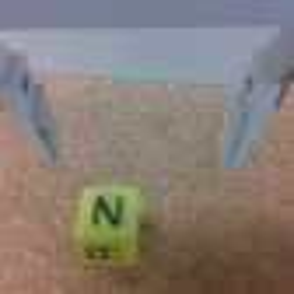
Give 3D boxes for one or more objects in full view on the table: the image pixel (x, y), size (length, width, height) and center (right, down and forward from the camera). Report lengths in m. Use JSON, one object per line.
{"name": "yellow letter cube", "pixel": [106, 225], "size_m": [0.036, 0.036, 0.034], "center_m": [-0.022, 0.049, 0.226]}

